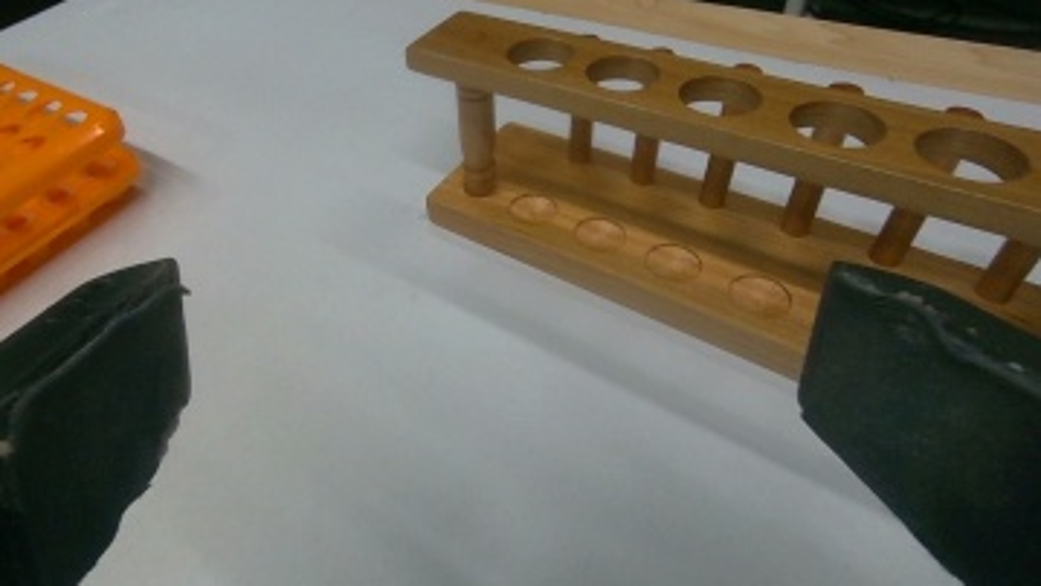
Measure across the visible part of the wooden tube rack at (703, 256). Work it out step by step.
Actual span ≈ 9.0 cm
Edges: (697, 334), (747, 69)
Apparent span = sqrt((747 - 697)^2 + (334 - 69)^2) = 270 px
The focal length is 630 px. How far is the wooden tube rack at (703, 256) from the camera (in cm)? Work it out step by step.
Distance = focal length * actual span / apparent span = 630 * 9.0 / 270 = 21.0 cm
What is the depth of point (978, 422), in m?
0.06
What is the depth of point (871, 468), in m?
0.07
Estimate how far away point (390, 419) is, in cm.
21.6
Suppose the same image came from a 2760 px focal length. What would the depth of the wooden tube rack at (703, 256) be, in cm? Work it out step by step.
Distance = focal length * actual span / apparent span = 2760 * 9.0 / 270 = 92.0 cm
